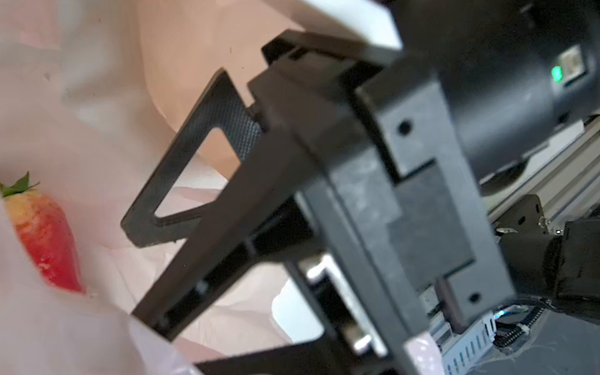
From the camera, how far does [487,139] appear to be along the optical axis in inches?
4.74

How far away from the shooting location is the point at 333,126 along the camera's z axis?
0.279ft

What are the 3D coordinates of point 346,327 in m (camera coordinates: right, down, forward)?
(0.009, 0.030, 0.100)

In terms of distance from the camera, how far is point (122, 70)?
11.31 inches

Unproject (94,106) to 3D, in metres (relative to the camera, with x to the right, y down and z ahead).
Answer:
(-0.147, -0.054, 0.274)

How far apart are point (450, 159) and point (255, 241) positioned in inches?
1.67

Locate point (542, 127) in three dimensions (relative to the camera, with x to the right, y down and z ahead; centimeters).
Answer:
(6.0, -1.4, 12.7)

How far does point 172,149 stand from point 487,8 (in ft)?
0.374

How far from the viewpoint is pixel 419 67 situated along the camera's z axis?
0.087 m

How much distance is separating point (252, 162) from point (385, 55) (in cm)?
3.4

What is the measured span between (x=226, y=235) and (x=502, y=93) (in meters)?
0.076

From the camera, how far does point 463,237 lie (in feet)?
0.323

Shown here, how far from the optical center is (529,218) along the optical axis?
0.584 meters

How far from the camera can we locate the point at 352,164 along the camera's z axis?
0.084m

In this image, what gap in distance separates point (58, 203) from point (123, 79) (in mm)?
97

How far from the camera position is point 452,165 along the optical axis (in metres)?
0.092

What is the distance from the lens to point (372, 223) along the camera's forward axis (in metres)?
0.089
